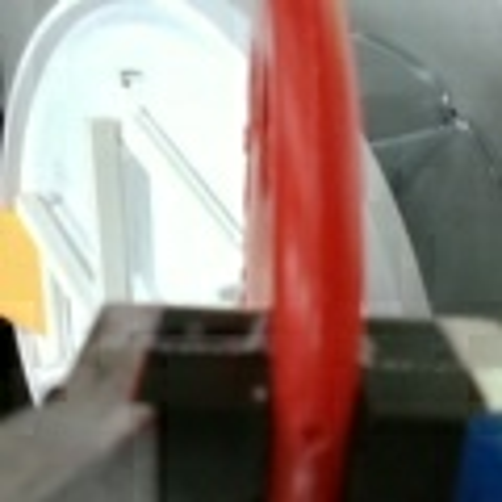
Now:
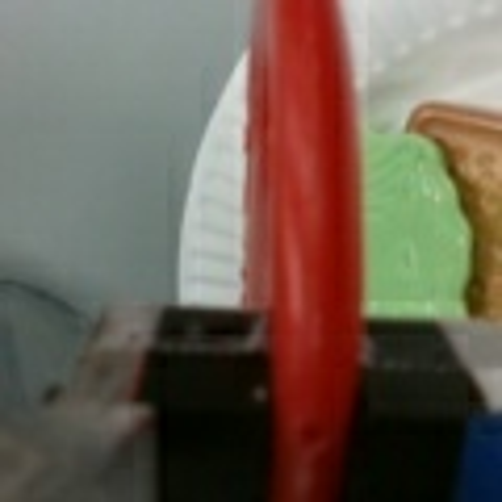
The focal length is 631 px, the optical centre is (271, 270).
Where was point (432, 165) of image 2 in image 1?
out of view
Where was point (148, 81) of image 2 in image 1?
out of view
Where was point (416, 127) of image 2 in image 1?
out of view
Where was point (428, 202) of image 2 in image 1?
out of view
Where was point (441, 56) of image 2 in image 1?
out of view
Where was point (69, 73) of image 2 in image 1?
out of view
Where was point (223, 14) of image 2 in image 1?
out of view
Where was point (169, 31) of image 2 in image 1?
out of view
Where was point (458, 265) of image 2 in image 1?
out of view
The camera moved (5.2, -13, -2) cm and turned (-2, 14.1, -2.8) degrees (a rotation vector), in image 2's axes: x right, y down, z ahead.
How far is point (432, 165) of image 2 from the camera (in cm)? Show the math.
Match in image 1: out of view, so can't triangulate
Depth by eye ≈ 14.6 cm
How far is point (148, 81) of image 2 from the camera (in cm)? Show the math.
Match in image 1: out of view, so can't triangulate
Depth by eye ≈ 24.3 cm
